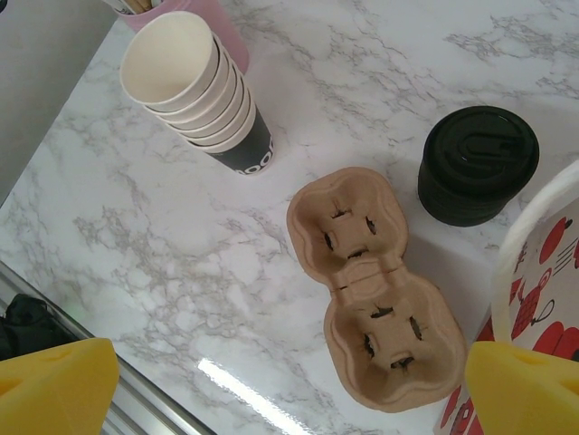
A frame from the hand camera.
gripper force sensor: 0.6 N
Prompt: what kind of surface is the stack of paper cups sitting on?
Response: a white marble-look countertop

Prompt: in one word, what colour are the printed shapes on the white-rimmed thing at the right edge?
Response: red

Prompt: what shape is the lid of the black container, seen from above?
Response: round

Prompt: State whether the brown pulp cup carrier seen at column 375, row 294 appears left or right of the gripper.
Response: right

Prompt: How far in the gripper's pointing direction does the brown pulp cup carrier seen at column 375, row 294 lie beyond the fingertips? In centimeters, please. Leave out the unit.
Response: 18.6

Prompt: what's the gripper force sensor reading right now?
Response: the gripper force sensor reads 0.6 N.

